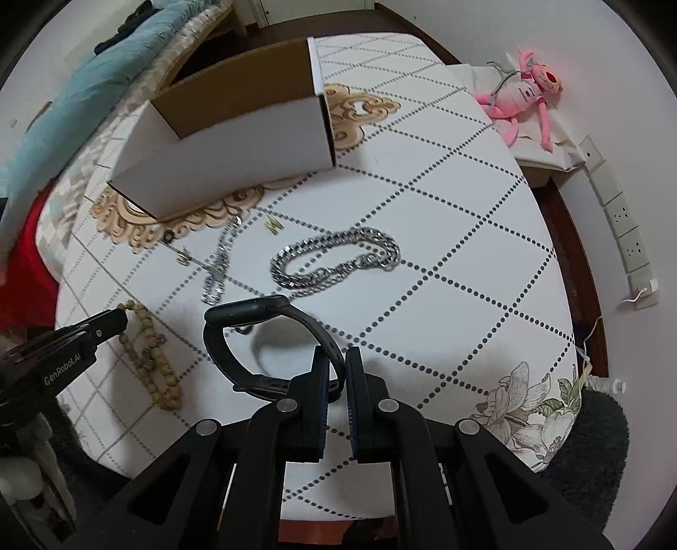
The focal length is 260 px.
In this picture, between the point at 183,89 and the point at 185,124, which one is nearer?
the point at 183,89

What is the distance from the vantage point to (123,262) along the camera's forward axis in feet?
0.629

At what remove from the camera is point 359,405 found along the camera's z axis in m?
0.077

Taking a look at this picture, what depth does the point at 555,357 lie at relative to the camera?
13.0 centimetres

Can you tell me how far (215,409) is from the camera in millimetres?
150

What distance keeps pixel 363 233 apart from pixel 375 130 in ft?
0.335

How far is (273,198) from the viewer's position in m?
0.184

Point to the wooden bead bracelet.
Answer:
[148,360]

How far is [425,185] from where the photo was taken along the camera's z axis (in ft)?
0.566

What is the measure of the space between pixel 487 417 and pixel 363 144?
0.720ft

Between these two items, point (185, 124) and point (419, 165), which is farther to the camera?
point (185, 124)

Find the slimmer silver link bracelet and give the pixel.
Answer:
(218, 270)

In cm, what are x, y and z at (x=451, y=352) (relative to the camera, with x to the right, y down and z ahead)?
(6.9, 3.9, 14.3)

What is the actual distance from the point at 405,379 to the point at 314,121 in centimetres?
16.6

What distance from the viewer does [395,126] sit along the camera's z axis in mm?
191

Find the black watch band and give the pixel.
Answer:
(237, 317)

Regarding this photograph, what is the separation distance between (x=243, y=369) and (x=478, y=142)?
0.249 metres

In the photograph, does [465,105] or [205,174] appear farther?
[465,105]

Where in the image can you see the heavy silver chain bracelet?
(334, 262)

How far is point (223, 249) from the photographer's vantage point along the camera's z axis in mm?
178

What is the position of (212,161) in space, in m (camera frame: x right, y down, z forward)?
(-0.087, -0.088, 0.152)
